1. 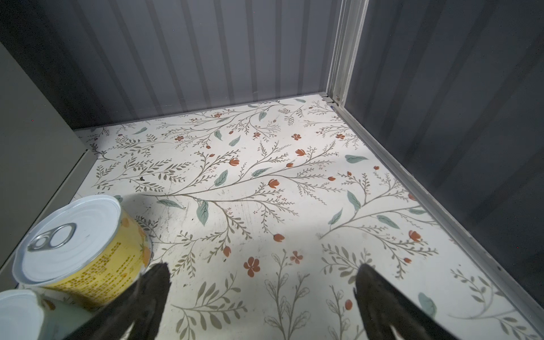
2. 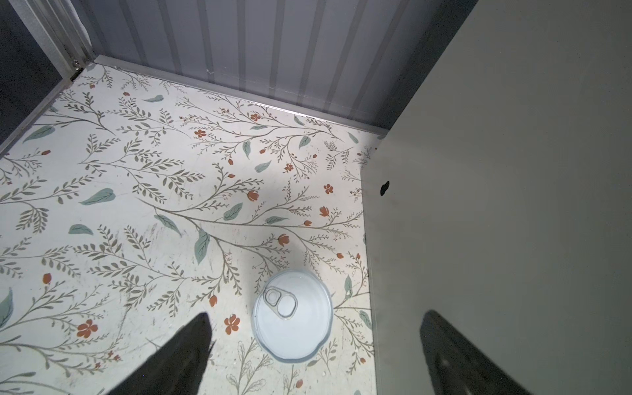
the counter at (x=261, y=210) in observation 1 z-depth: 9 inches
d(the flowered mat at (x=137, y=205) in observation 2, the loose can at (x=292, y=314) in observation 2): 9 inches
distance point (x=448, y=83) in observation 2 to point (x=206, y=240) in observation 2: 12 inches
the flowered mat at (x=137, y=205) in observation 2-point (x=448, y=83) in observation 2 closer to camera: point (x=448, y=83) in observation 2
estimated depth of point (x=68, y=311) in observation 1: 6 inches
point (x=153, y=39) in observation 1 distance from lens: 14 inches
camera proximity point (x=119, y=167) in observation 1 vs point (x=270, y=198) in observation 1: point (x=270, y=198) in observation 1
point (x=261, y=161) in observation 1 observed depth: 12 inches
